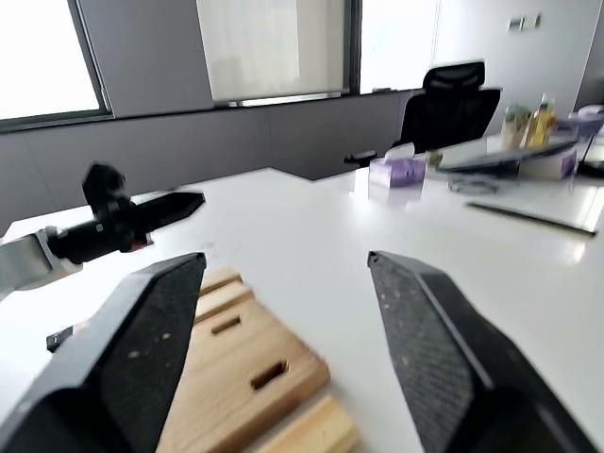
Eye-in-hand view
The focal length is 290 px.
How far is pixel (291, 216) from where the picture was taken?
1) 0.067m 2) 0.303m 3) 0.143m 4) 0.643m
4
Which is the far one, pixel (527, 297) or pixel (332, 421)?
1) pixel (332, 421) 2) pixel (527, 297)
2
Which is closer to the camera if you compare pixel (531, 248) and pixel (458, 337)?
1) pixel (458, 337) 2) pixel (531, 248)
1
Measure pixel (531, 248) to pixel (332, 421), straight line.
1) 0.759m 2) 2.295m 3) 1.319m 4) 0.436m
4
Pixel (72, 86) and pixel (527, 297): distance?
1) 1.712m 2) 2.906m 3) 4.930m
1
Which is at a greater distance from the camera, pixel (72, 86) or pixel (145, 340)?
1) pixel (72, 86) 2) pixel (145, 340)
1
